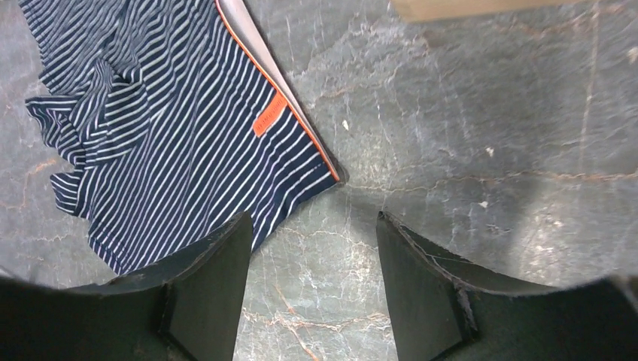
Operator check: the striped cloth seen at x=162, y=92 left or right of TCP?
Going by the photo, left.
With 0.06 metres more along my pointing direction, would I still be short of the striped cloth seen at x=162, y=92? Answer yes or no.
yes
